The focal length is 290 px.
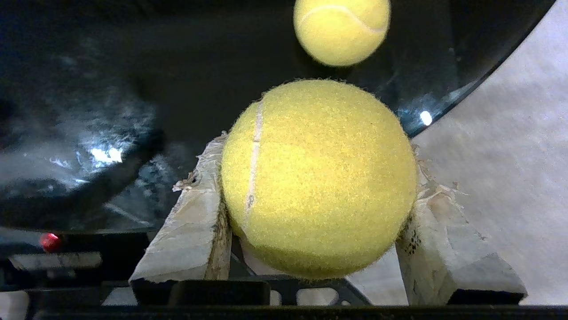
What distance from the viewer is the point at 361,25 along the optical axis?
0.184m

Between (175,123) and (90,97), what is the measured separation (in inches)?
2.96

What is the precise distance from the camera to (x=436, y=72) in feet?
0.827

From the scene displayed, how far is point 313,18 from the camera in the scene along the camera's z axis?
0.188 metres

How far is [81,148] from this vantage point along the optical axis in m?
0.246

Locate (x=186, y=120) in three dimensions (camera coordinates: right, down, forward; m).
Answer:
(-0.085, -0.035, 0.245)

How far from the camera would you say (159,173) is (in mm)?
247

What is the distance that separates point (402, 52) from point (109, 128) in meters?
0.262

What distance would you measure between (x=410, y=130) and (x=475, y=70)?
79 millimetres

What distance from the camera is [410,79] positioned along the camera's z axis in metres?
0.251

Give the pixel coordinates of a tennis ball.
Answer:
(318, 178)

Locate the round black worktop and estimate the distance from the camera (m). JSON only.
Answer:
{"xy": [132, 88], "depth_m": 0.243}

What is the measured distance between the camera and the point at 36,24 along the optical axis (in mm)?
239

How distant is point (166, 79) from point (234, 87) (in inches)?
2.29

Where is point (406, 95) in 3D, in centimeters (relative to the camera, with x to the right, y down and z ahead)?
(10.7, -5.8, 25.2)

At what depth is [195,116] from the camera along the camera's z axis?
0.245 metres
